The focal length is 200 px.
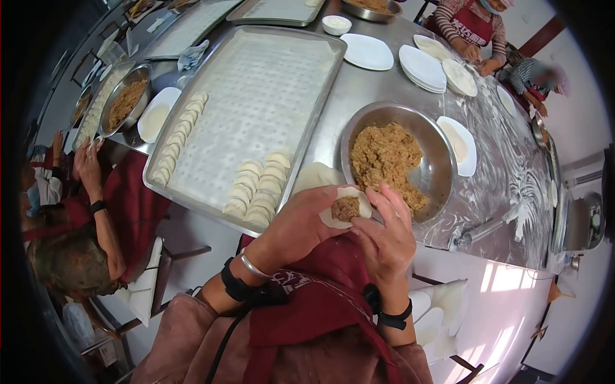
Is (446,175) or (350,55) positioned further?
(350,55)

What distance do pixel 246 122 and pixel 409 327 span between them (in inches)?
22.54

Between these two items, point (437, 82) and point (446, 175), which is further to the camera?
point (437, 82)

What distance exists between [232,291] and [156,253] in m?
0.54

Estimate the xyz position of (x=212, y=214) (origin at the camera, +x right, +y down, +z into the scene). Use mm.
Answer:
(-218, 42, 366)

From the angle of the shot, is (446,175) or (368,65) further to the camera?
(368,65)

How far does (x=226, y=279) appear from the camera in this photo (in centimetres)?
23.5

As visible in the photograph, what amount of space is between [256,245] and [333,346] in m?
0.16

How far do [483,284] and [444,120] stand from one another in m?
1.65

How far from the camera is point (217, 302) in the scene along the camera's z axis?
0.737 feet

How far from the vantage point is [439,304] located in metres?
0.53

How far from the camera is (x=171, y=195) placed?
354mm

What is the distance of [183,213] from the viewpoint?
942mm

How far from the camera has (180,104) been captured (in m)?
0.40

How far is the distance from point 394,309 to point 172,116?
0.66m

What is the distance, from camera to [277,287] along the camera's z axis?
0.28 meters

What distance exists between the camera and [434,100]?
513mm

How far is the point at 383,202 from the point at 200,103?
0.50m

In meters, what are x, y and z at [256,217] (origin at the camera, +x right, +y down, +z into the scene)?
(-0.125, 0.049, 0.390)

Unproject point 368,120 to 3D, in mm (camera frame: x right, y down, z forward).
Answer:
(119, -171, 429)

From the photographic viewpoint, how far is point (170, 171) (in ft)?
1.27
